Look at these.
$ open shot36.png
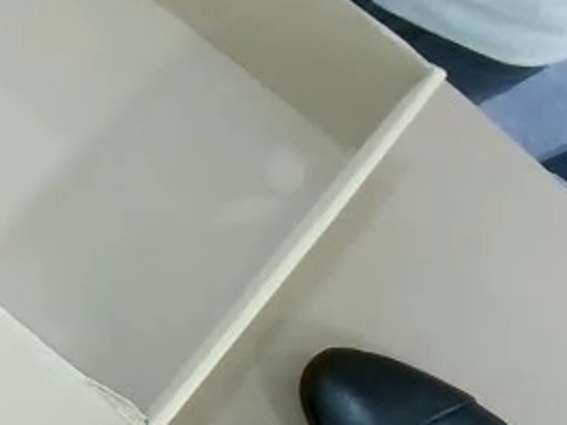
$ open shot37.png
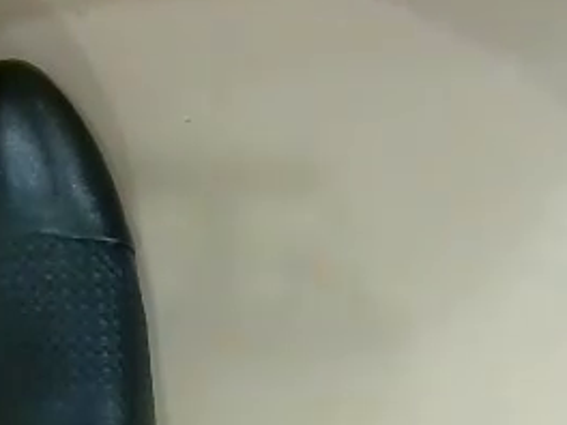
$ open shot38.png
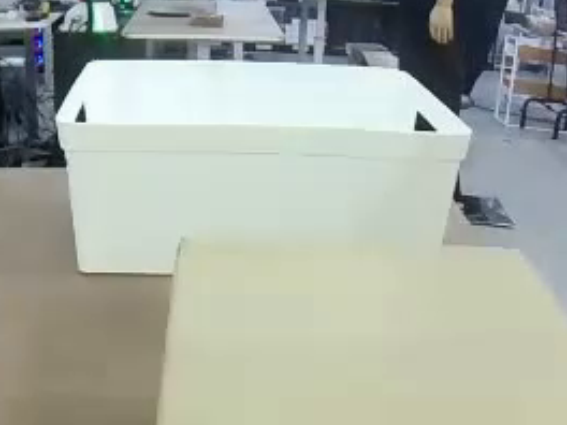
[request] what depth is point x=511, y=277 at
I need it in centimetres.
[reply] Around 44.6 cm
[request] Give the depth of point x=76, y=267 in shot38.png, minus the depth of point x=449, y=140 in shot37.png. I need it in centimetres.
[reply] 34.5 cm
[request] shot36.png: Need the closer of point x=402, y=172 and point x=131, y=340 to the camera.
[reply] Point x=131, y=340
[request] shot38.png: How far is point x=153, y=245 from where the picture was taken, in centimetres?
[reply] Around 66.4 cm
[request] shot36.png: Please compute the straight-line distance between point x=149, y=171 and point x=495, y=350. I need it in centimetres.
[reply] Around 22.9 cm
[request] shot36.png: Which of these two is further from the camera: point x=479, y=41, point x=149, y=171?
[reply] Point x=479, y=41
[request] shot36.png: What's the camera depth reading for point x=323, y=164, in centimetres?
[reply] Around 45.8 cm
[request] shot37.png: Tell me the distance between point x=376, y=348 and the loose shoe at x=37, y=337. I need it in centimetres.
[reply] Around 16.1 cm
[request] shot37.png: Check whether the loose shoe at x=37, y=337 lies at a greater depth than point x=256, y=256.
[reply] No
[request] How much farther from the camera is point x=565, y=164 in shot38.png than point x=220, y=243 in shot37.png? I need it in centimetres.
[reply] 394.8 cm
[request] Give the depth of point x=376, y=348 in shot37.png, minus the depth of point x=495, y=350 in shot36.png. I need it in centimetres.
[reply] -9.5 cm
